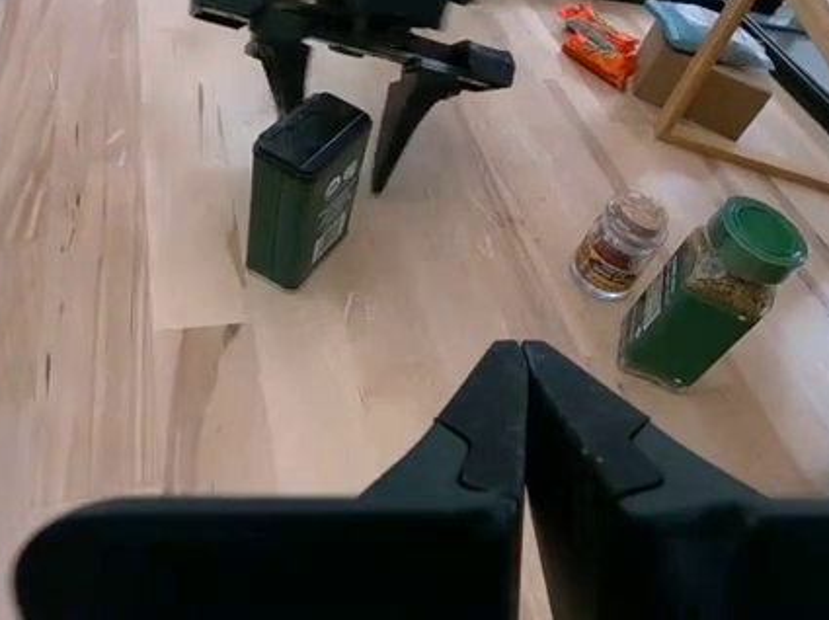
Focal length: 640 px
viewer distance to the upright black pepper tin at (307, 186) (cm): 27.4
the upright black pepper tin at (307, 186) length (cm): 9.6
